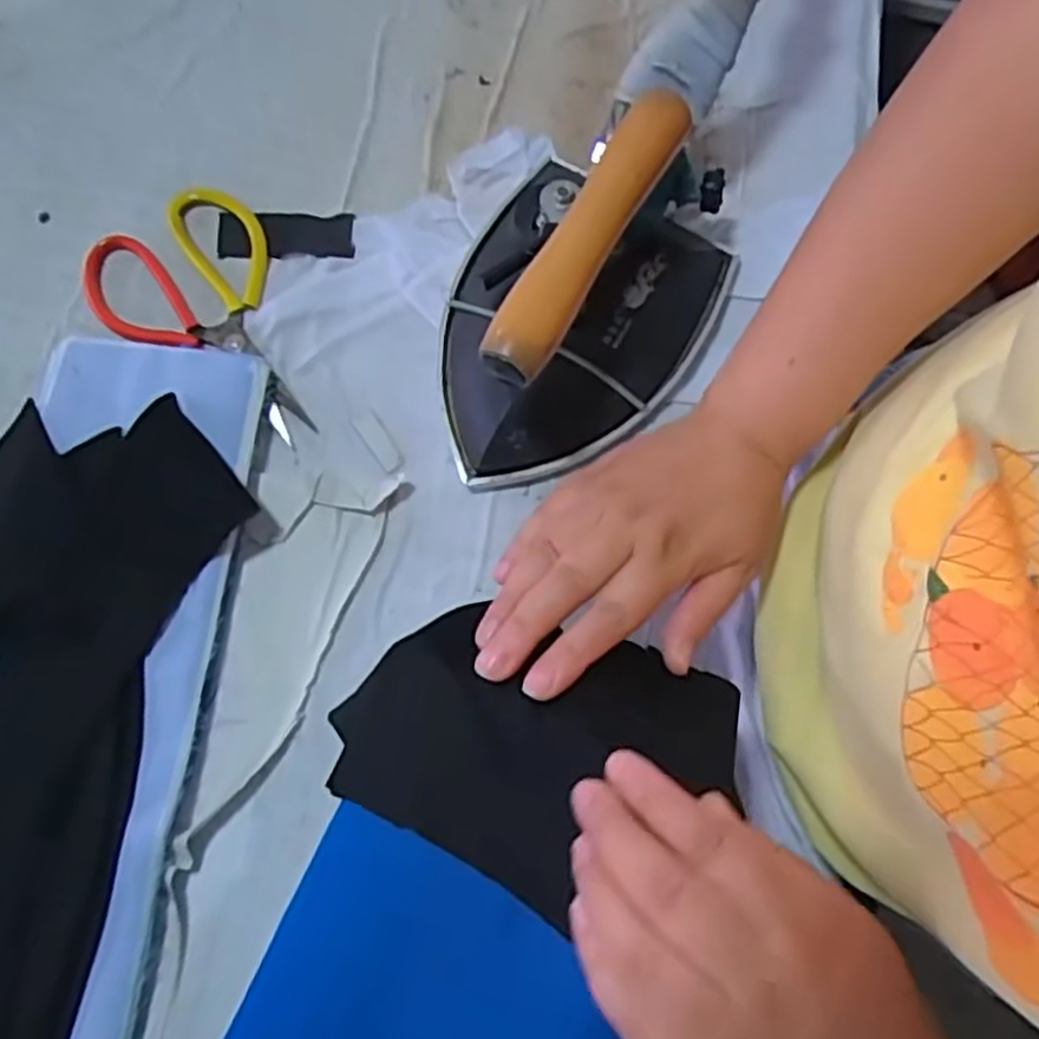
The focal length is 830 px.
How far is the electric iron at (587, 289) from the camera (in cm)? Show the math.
Opposite edges: (676, 96), (468, 485)
Real span across the view ≈ 23.6 cm
Apparent span = sqrt((676 - 468)^2 + (485 - 96)^2) = 441 px
Depth = focal length * real span / apparent span = 830 * 23.6 / 441 = 44.4 cm
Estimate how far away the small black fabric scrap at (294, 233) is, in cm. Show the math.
Opposite edges: (217, 236), (352, 236)
Real span across the view ≈ 8.3 cm
Apparent span = 352 - 217 = 135 px
Depth = focal length * real span / apparent span = 830 * 8.3 / 135 = 51.0 cm
